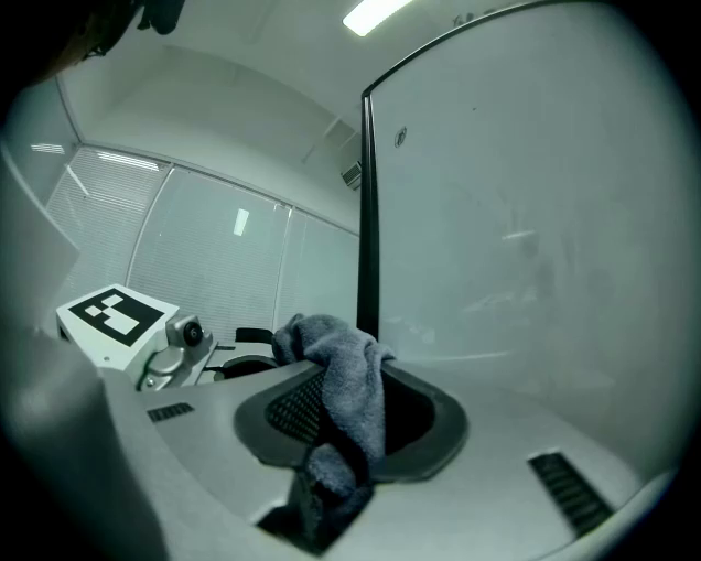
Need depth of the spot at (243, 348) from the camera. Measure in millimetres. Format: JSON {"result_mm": 119}
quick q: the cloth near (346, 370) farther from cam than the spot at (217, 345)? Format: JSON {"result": false}
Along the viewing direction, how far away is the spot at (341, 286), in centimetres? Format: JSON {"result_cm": 172.7}
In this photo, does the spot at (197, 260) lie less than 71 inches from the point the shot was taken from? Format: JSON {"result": true}
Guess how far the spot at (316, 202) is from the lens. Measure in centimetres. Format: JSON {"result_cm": 162.7}
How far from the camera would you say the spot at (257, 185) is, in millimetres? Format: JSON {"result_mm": 1238}
